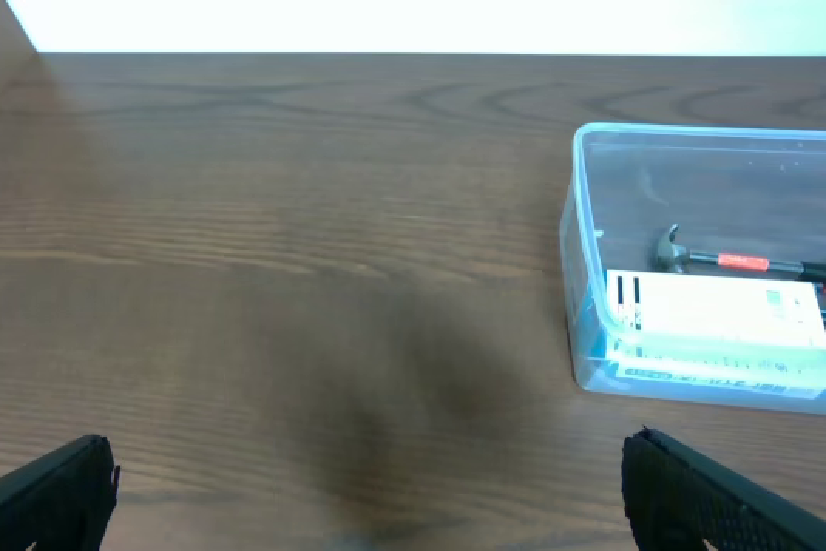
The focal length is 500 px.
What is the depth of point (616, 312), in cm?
35.0
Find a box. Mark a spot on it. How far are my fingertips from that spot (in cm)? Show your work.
Where the fingertips would meet: pixel (370, 456), depth ≈ 9.5 cm
Box: pixel (758, 187), depth ≈ 39.2 cm
Forward = object depth − fingertip depth = 39.2 − 9.5 = 29.7 cm
Right of the fingertips ≈ 30.4 cm
Down from the fingertips ≈ -10.6 cm
Distance = √(forward² + right² + down²) = √(29.7² + 30.4² + (-10.6)²) = 43.8 cm
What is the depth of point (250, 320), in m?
0.395
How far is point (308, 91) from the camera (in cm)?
57.7
